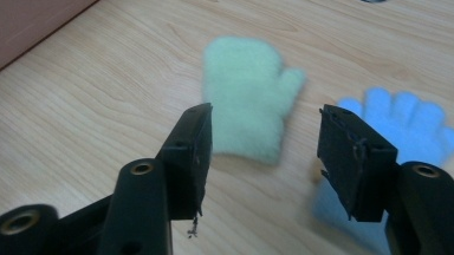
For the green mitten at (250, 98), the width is 2.9in.
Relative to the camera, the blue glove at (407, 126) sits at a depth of 7.5in.
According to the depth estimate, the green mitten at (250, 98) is 7.8in from the camera.
